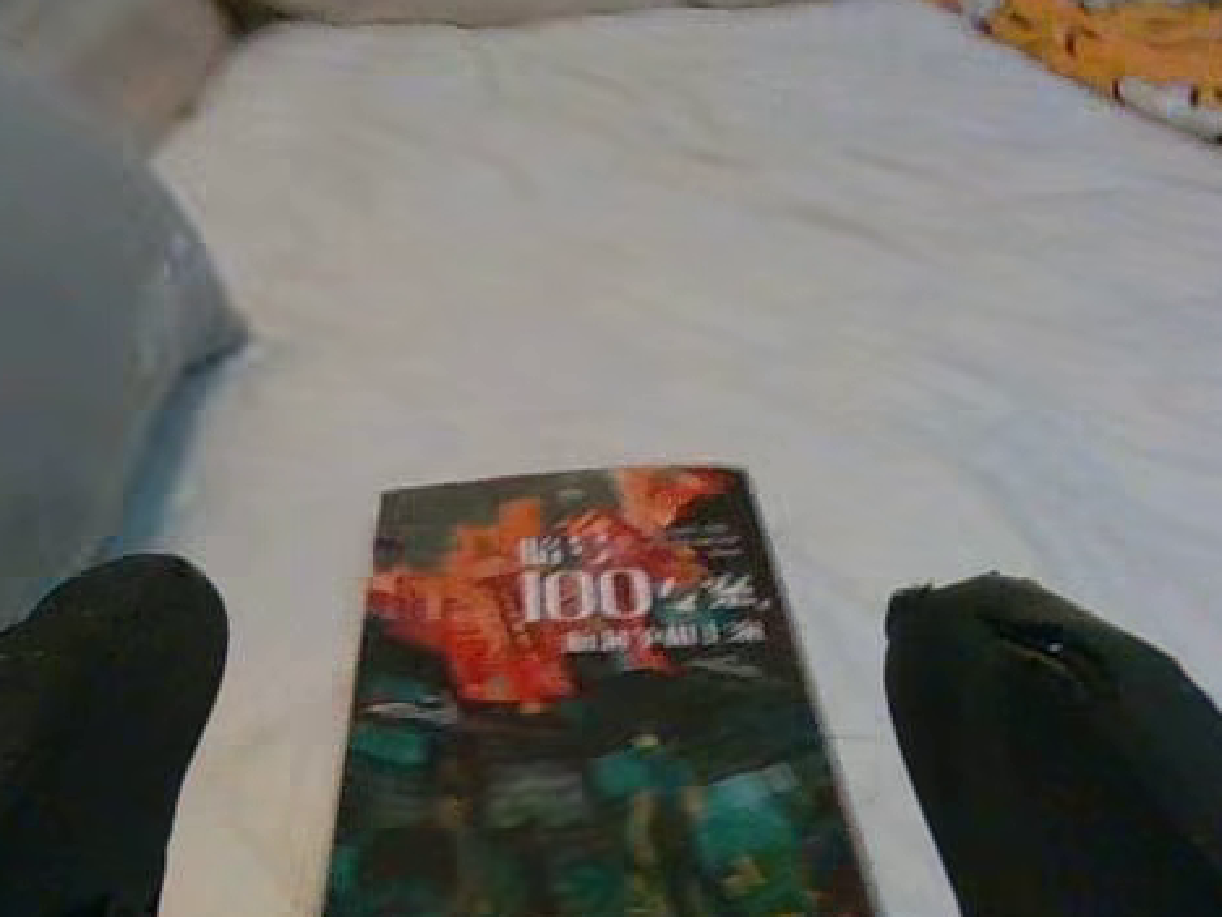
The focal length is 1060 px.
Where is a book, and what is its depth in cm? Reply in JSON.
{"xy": [594, 811], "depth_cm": 29.4}
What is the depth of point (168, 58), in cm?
88.4
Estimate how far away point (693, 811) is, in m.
0.29
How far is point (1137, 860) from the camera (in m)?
0.07
